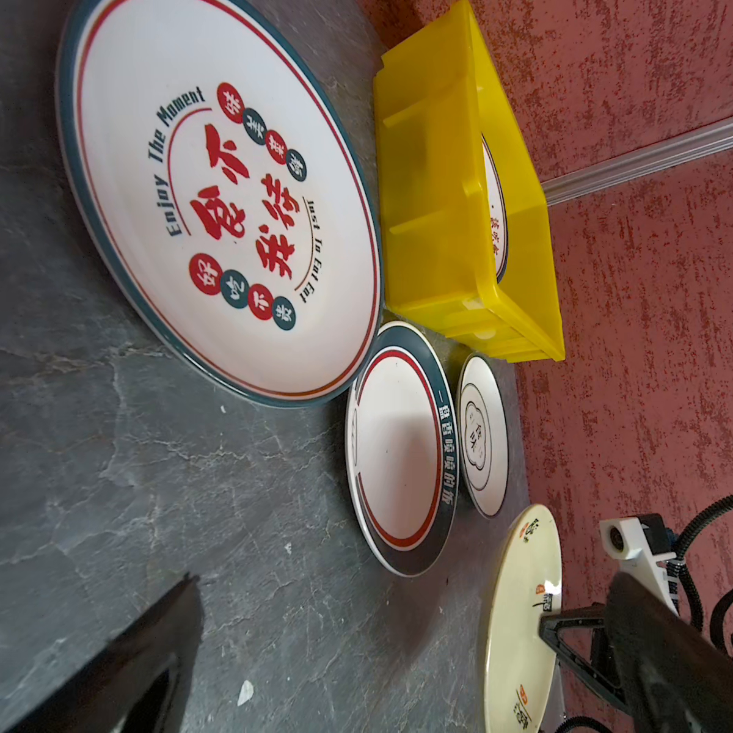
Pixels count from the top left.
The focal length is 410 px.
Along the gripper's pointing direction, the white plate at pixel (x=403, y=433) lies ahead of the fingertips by 8.7 inches.
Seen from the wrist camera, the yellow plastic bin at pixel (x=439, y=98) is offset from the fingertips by 1.3 inches right.
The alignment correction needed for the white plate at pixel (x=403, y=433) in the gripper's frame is 0.1 inches right and 4.5 inches down.
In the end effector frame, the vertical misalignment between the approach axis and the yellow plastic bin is 4.7 inches up.
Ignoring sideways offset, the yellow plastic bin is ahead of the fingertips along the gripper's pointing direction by 12.9 inches.
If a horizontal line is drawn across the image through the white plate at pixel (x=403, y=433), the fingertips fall below it.
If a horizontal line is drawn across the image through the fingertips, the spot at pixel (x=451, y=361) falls above it.
